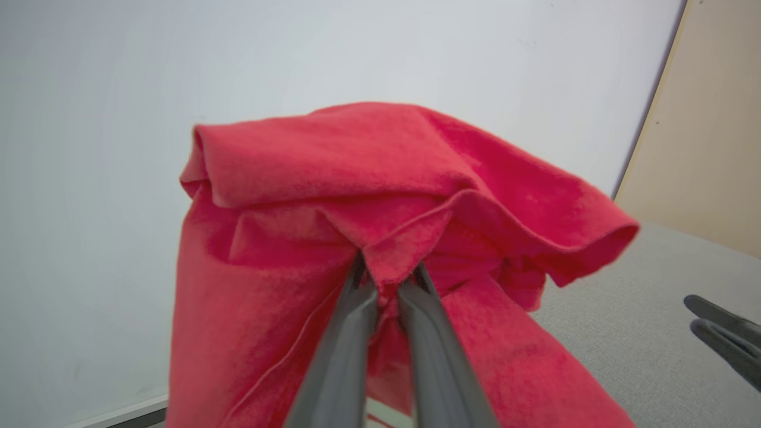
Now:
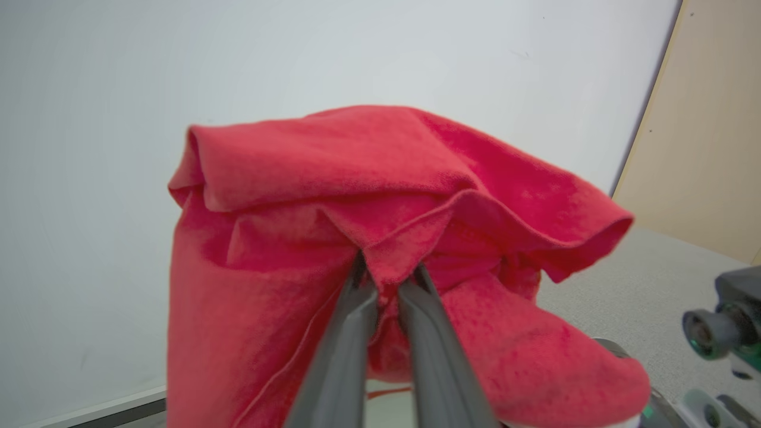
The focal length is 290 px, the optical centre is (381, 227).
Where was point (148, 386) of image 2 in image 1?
[148, 396]
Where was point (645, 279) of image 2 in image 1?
[660, 280]
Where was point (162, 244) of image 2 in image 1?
[161, 248]
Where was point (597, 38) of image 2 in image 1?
[604, 36]
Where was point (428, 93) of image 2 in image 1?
[436, 90]
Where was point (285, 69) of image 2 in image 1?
[290, 65]
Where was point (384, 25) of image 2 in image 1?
[391, 20]
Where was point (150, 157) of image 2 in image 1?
[149, 157]
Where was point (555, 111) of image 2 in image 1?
[562, 109]
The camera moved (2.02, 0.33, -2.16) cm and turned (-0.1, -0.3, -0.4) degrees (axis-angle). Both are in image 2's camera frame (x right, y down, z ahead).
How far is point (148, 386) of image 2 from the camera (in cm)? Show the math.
In image 1: (148, 396)
Lens distortion: too large to triangulate
Estimated depth: about 57.5 cm
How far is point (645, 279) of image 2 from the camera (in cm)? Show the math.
In image 1: (660, 280)
Lens distortion: too large to triangulate
Estimated depth: about 60.8 cm
